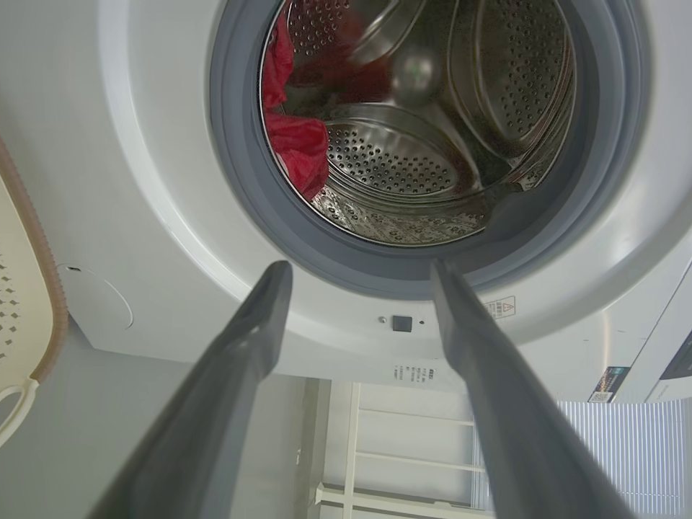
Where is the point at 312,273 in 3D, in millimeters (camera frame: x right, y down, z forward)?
(-36, 15, 390)

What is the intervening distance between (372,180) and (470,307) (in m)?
0.706

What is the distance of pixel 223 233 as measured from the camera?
38.4 centimetres

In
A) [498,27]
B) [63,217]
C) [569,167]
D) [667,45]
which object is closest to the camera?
[667,45]

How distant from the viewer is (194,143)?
334mm

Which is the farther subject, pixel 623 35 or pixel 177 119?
pixel 177 119

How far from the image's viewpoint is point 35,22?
27.8cm

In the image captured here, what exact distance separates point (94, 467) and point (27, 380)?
346mm

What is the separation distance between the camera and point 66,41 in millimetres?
281

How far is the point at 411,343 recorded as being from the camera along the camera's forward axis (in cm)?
41.4

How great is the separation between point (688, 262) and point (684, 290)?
0.032 m

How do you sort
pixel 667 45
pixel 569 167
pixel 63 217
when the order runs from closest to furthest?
pixel 667 45 → pixel 569 167 → pixel 63 217

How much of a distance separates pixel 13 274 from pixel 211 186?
20.7cm

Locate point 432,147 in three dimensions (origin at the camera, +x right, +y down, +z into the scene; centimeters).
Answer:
(17.2, -22.5, 69.3)

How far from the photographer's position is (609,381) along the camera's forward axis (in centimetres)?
36.8

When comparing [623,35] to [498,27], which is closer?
[623,35]

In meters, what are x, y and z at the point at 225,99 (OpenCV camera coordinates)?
(-0.103, -0.137, 0.304)

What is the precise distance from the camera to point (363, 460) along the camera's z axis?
1941 mm

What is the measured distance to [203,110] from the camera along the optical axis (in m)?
0.314

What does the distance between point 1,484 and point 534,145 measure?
36.74 inches

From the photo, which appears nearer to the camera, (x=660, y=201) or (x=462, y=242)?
(x=660, y=201)

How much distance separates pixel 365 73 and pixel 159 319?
54.1 centimetres

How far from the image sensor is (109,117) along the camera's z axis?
0.312m
